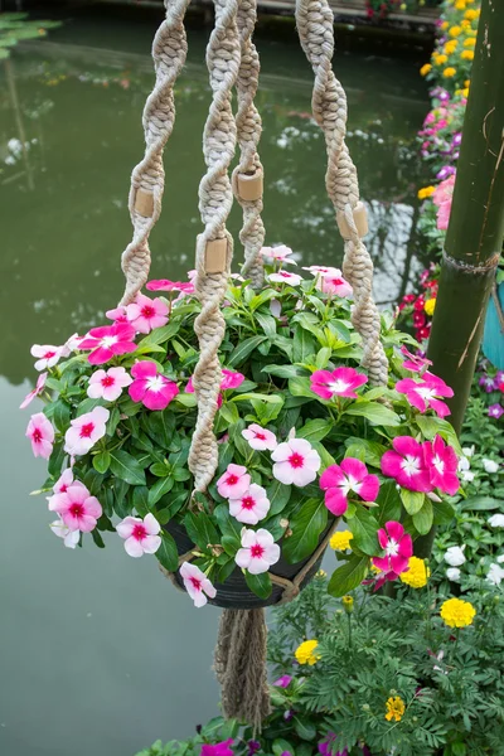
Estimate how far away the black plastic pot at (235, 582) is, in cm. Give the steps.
Opposite edges: (165, 526), (336, 525)
Physical size ≈ 21.3 cm
Size in pixels = √((336 - 165)² + (526 - 525)²) = 171 px
Focal length ≈ 680 px
Depth = focal length · physical size / size in pixels = 680 · 21.3 / 171 = 84.7 cm
